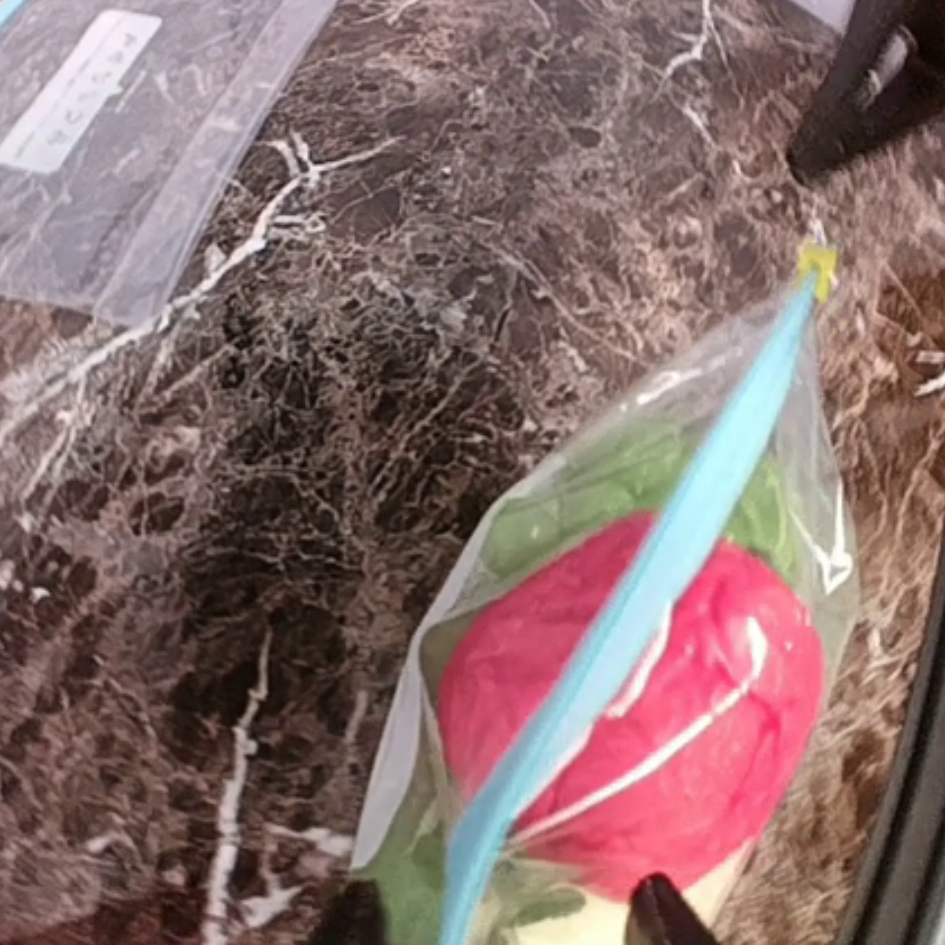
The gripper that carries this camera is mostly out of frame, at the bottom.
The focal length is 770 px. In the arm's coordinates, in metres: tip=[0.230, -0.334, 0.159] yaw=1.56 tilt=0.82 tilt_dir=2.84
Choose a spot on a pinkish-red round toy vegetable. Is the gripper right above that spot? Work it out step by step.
Pinkish-red round toy vegetable: at (681, 771)
Going straight down, the gripper lands at: (374, 837)
Gap right in the image ≈ 0.024 m
Gap up in the image ≈ 0.019 m
Image right, in the arm's axes = (cos(yaw), sin(yaw)) = (cos(1.56), sin(1.56)) = (0.011, 1.000)
Image up, in the arm's axes = (-sin(yaw), cos(yaw)) = (-1.000, 0.011)
Move = gap right × image right + gap up × image up = 0.024 × (0.011, 1.000) + 0.019 × (-1.000, 0.011) = (-0.019, 0.024) m
Goal = tip + move = (0.230, -0.334) + (-0.019, 0.024) = (0.211, -0.310) m
Length of the move = √((-0.019)² + 0.024²) = 0.031 m
Lined up (within 0.02 m)? 0.031 ≥ 0.02, so no
